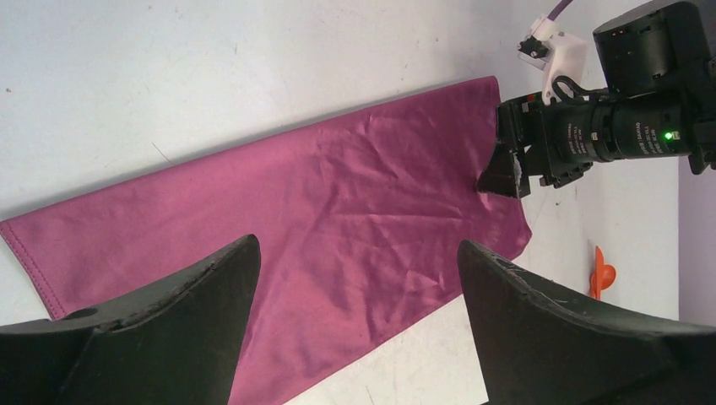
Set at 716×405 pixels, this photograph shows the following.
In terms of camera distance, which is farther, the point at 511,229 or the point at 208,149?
the point at 511,229

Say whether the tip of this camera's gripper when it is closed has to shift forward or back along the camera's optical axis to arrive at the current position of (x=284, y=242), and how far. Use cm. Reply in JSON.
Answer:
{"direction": "forward", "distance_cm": 19.4}

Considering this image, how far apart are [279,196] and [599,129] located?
11.51 inches

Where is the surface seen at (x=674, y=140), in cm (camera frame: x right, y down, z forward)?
(24.1, -4.9, 27.5)

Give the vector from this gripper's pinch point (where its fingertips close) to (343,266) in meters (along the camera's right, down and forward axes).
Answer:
(-0.015, 0.046, 0.222)

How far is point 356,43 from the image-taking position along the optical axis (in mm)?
373

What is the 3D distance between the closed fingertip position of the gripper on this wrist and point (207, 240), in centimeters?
21.0

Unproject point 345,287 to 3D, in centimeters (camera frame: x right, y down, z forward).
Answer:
(-1.4, 8.6, 37.4)

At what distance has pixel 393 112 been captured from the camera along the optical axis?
1.285 feet

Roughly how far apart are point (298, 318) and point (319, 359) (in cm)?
5.0

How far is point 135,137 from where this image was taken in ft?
0.942

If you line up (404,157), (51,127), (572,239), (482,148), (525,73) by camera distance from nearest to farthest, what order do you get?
1. (51,127)
2. (404,157)
3. (482,148)
4. (525,73)
5. (572,239)

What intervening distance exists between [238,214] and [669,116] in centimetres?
35.5

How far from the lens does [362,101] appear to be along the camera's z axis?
378 millimetres

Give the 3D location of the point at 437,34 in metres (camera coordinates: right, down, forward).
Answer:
(0.091, -0.198, 0.420)

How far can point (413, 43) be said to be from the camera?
1.328 feet

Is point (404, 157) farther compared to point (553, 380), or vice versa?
point (404, 157)

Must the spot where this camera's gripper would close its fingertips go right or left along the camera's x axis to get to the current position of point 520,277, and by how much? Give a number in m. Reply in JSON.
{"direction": "right", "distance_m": 0.046}

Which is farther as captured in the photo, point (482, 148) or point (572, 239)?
point (572, 239)

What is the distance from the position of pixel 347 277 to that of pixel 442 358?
0.552ft

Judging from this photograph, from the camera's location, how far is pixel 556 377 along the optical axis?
0.075m

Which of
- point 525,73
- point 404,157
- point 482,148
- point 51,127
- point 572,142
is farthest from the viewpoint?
point 525,73

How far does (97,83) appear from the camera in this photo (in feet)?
0.901

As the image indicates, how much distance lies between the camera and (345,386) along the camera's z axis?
0.378 metres

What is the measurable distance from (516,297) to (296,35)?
12.92 inches

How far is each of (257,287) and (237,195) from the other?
8.6cm

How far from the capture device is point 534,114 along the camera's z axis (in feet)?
1.163
